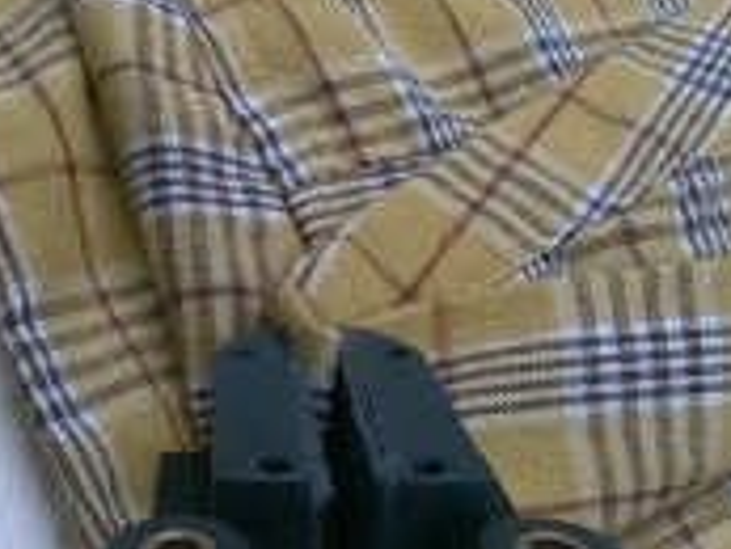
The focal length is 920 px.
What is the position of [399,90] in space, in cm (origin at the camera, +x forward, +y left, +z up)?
(13.9, -0.4, 2.7)

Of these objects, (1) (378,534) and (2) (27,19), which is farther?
(2) (27,19)

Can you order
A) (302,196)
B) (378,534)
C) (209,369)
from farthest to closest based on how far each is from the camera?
(302,196) > (209,369) > (378,534)

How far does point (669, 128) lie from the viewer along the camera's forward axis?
15.8 cm

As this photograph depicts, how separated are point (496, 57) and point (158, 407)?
0.091 m

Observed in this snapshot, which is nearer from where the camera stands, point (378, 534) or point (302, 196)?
point (378, 534)

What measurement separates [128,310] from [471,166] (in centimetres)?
5.5

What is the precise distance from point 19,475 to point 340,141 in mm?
62

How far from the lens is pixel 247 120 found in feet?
0.409

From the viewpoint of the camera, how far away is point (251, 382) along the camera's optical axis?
0.088 meters

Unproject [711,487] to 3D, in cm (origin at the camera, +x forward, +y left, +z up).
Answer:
(11.8, -4.2, -2.6)

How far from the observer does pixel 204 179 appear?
0.353ft

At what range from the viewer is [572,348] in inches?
4.34

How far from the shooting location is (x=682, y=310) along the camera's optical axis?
0.117m

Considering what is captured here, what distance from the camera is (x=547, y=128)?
14.4cm

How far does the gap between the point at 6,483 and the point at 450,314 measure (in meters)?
0.056

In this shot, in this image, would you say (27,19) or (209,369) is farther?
(27,19)

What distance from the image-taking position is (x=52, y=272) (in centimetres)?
9.8

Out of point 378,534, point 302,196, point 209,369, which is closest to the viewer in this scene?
point 378,534

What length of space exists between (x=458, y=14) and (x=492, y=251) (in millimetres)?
56

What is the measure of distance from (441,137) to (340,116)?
0.016 meters

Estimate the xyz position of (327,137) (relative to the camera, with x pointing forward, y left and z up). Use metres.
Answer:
(0.129, 0.006, 0.019)

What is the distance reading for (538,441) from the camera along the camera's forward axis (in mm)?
104
